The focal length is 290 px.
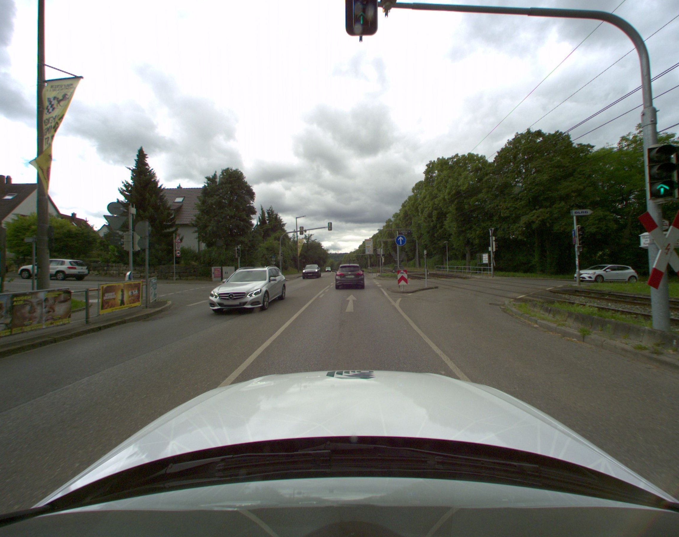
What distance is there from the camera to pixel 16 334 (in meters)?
6.42

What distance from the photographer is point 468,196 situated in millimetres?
30924

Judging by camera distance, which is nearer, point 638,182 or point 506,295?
point 506,295

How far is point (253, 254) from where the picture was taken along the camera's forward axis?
3171cm

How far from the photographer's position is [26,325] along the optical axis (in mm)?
6594

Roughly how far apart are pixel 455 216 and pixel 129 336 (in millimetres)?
33048

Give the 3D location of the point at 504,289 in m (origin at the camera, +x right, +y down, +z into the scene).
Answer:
(8.86, 1.10, 15.25)

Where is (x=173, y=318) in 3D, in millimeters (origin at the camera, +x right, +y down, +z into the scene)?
(-5127, 1534, 9109)

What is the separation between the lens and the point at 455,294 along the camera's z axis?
13.6 meters

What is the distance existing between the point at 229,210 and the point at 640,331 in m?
30.6

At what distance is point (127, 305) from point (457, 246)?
1386 inches

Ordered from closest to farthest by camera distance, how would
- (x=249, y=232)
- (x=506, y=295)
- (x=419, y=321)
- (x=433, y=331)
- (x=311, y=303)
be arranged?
(x=433, y=331) < (x=419, y=321) < (x=311, y=303) < (x=506, y=295) < (x=249, y=232)

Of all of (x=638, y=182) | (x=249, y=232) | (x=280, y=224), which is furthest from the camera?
(x=280, y=224)

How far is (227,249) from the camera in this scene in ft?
99.0

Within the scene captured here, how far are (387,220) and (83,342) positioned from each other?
236 ft

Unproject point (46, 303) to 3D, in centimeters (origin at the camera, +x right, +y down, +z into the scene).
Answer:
(-692, 82, 700)

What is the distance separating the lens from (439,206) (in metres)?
39.6

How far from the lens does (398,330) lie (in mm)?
6507

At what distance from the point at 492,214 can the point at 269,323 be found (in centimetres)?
3163

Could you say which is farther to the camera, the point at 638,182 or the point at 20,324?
the point at 638,182

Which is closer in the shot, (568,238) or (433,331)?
(433,331)

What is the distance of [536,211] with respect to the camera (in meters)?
24.6

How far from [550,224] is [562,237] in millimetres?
5110
